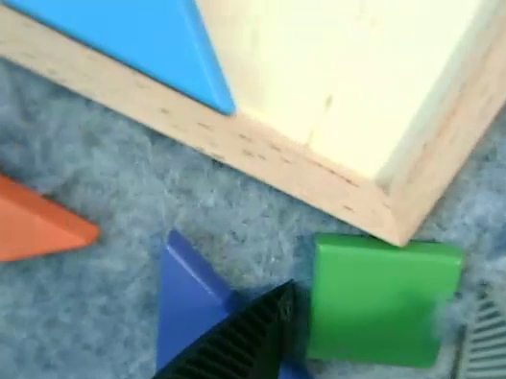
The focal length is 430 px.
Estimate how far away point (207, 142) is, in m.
0.093
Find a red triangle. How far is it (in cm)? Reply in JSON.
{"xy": [36, 227], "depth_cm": 10.4}
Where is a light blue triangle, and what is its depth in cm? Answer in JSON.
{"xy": [158, 37], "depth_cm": 8.5}
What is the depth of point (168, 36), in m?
0.085
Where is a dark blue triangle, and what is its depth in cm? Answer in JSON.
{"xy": [197, 299], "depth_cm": 11.2}
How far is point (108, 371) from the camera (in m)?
0.135
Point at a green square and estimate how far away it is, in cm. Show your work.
Location: (378, 293)
Endpoints: (312, 295), (437, 306)
Span in the image = sqrt((437 - 312)^2 + (306 - 295)^2) = 125 px
Physical span: about 3.1 cm
Distance = focal length * physical span / span in the image = 430 * 3.1 / 125 = 10.7 cm
